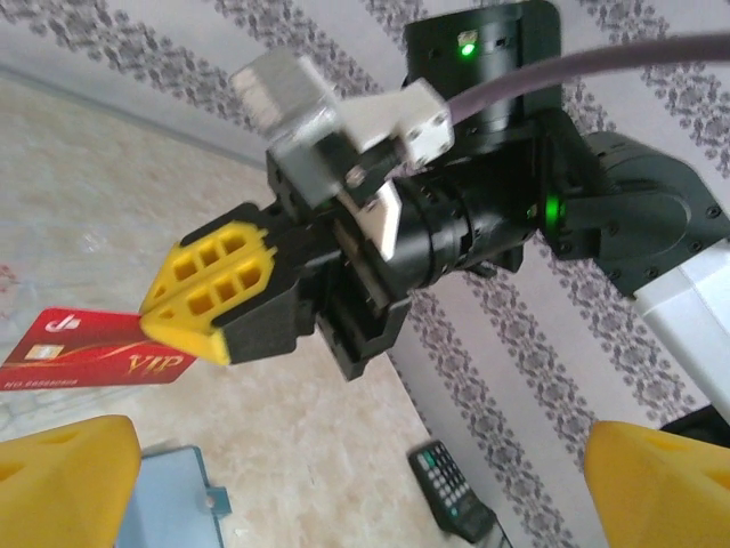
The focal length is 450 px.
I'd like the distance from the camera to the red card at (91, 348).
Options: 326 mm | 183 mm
183 mm
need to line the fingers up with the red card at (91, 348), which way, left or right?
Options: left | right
left
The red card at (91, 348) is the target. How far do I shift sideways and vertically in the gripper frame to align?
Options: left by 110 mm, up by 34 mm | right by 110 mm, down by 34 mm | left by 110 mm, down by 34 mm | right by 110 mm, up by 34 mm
left by 110 mm, down by 34 mm
